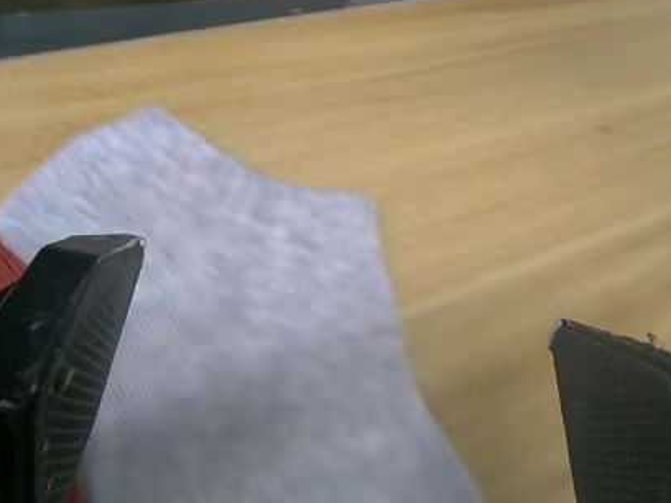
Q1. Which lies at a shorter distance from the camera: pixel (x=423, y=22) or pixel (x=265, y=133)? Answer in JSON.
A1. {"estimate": "pixel (x=265, y=133)"}

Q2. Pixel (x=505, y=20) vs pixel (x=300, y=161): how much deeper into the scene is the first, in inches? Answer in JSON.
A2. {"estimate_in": 2.4}

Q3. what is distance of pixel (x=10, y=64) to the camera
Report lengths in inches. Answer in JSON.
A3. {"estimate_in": 6.8}

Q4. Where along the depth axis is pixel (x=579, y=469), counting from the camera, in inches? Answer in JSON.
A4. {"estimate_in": 3.7}

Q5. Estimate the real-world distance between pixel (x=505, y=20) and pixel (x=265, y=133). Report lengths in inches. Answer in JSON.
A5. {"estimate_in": 4.3}

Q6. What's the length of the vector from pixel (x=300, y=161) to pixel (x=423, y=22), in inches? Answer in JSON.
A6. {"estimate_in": 3.3}

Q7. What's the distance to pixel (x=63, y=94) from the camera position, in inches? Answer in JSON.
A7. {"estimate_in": 6.6}

